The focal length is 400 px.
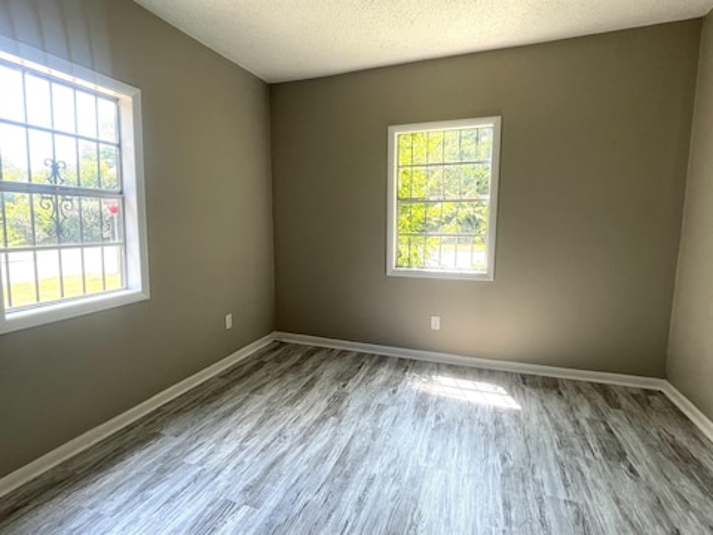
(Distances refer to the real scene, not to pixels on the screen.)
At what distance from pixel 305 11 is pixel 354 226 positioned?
74.8 inches

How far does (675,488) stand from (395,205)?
2.70m

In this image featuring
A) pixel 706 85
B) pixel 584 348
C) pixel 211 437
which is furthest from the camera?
pixel 584 348

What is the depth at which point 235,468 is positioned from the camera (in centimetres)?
212

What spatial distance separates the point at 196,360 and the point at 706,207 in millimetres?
3825

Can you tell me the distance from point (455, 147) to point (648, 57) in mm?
1435

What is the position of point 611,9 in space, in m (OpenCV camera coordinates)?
(1.68, -1.72, 2.85)

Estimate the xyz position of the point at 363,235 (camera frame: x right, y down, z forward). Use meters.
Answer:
(0.05, -0.32, 3.98)

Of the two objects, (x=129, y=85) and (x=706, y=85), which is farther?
(x=706, y=85)

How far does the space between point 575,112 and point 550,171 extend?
0.47 meters

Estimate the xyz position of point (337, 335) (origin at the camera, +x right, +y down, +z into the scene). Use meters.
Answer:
(-0.21, 0.71, 4.19)

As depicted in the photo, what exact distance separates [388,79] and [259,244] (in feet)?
6.55

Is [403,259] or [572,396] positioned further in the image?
[403,259]

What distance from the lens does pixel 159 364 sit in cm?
280

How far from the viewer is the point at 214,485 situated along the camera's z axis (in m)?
1.98

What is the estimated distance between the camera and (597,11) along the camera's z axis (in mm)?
2858

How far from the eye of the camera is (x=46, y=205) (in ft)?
6.76

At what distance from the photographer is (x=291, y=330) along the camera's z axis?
14.3 feet

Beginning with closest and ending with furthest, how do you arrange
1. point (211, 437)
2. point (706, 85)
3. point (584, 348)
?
point (211, 437), point (706, 85), point (584, 348)

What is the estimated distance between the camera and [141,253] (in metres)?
2.59

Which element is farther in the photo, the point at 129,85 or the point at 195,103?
the point at 195,103

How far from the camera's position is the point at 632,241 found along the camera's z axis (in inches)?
131

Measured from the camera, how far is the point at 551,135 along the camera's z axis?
11.1 ft
